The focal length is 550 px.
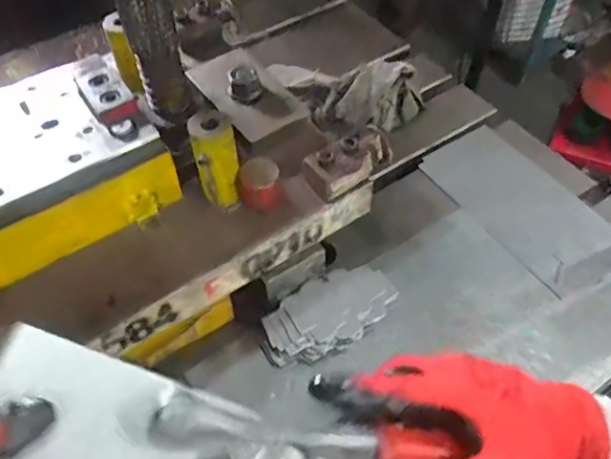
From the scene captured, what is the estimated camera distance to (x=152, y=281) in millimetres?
532

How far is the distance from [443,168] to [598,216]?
8.03 inches

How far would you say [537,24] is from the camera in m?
2.18

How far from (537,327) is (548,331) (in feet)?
0.04

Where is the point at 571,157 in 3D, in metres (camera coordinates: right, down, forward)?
(0.570, -0.155, 1.184)

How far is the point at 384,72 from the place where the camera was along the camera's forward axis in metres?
0.79

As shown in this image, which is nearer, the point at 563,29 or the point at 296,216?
the point at 296,216

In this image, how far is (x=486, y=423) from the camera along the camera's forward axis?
31.7cm

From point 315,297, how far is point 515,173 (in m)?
0.34

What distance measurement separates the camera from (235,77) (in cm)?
62.4

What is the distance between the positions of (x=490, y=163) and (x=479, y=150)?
0.078 ft

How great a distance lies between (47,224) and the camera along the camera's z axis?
513 millimetres

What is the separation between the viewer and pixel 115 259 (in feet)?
1.74

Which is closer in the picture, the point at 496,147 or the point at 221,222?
the point at 221,222

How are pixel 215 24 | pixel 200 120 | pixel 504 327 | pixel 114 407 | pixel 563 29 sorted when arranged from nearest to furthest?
pixel 114 407, pixel 200 120, pixel 504 327, pixel 215 24, pixel 563 29

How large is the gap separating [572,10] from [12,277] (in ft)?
8.35

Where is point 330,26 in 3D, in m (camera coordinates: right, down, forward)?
(0.045, -0.361, 0.982)

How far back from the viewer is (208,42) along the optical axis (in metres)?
0.74

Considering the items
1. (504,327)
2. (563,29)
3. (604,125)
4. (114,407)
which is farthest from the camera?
(563,29)

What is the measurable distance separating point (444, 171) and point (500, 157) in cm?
8.3

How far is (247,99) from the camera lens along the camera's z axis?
629 millimetres

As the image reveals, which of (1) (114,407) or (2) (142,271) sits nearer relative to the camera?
(1) (114,407)

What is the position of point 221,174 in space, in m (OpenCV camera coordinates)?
(-0.081, -0.052, 0.527)
